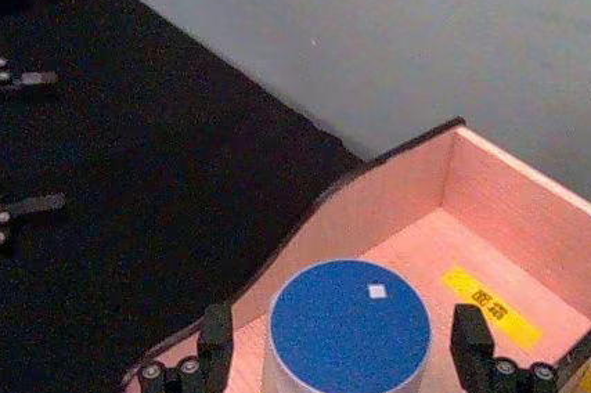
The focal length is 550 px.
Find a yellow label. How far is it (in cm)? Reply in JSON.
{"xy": [467, 287], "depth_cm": 25.9}
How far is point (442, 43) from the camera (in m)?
0.359
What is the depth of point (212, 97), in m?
0.540
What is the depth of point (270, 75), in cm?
55.0
